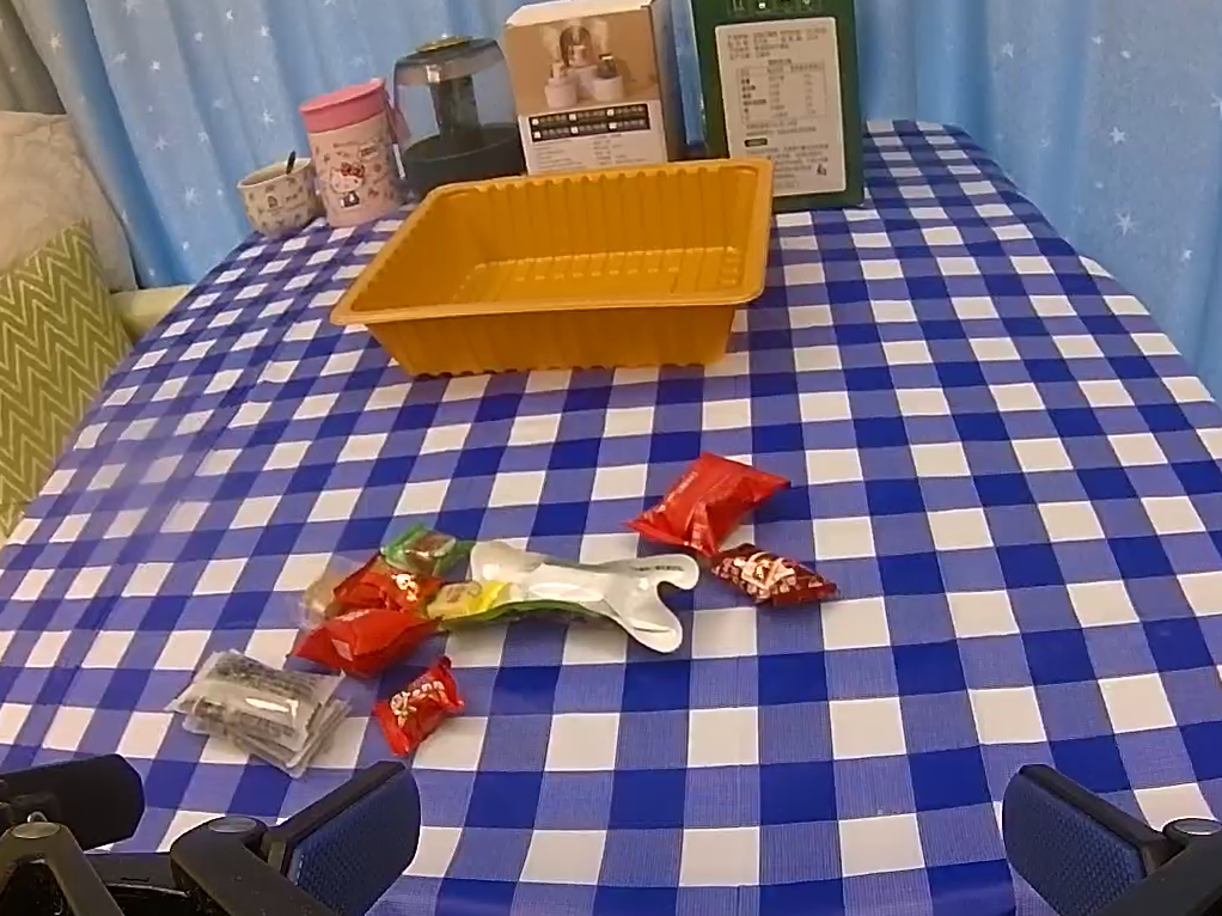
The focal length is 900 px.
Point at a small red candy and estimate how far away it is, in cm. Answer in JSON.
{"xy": [716, 493], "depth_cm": 40.6}
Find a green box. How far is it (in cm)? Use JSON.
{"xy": [776, 56], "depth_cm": 60.8}
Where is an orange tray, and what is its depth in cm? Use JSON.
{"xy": [630, 267], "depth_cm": 63.8}
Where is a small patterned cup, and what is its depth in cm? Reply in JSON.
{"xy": [279, 196], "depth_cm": 80.5}
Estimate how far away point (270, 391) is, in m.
0.580
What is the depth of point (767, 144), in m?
0.658
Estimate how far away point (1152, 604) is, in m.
0.360
